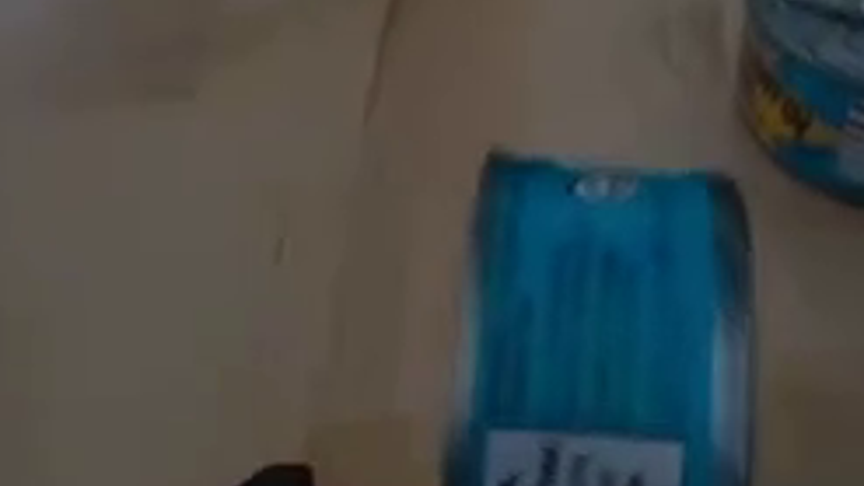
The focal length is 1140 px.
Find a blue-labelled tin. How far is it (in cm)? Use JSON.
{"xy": [596, 442], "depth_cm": 12.6}
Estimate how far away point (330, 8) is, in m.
0.32
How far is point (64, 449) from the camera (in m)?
0.22
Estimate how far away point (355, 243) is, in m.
0.26
